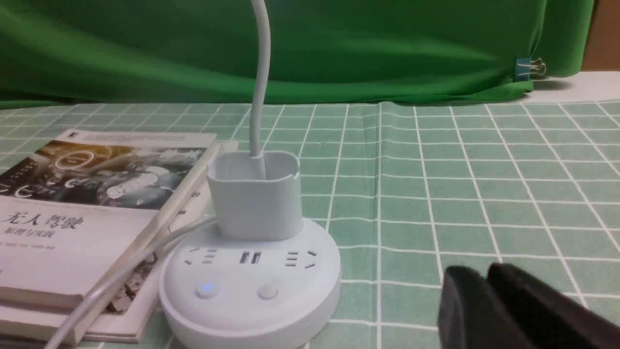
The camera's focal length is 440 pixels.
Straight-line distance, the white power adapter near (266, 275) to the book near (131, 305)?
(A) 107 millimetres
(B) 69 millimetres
(A)
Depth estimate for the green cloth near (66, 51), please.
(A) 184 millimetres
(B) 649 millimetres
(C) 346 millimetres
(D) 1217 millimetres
(B)
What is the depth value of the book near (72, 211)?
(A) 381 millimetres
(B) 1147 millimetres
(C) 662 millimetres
(A)
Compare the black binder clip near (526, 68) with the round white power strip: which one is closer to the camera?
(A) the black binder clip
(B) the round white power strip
(B)
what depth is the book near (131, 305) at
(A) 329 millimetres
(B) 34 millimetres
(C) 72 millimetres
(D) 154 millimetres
(A)
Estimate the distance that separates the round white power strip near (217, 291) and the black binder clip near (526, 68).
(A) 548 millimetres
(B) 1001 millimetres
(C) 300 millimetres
(A)
